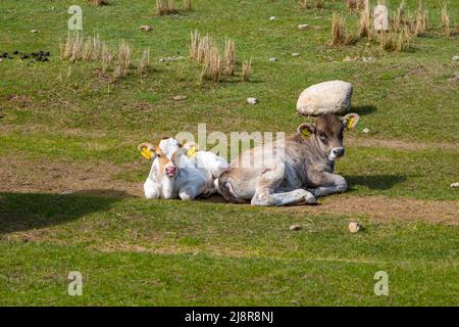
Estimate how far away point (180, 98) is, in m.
22.703
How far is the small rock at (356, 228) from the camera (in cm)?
1383.6
